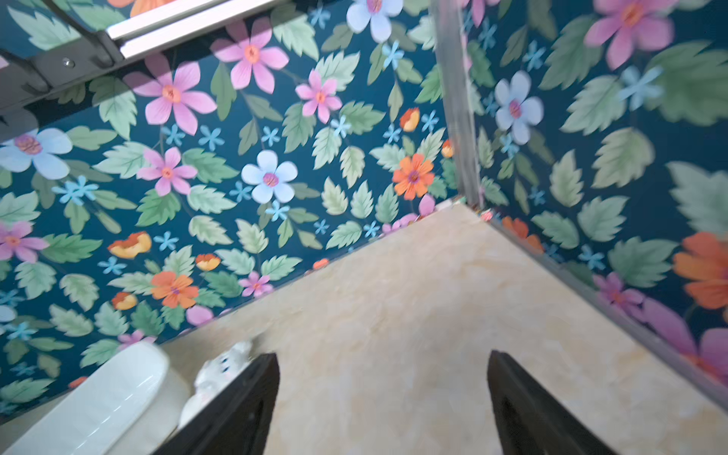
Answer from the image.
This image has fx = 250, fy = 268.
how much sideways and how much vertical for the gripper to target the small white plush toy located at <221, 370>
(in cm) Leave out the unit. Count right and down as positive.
[-20.4, 22.9]
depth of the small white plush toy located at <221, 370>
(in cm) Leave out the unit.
34.1
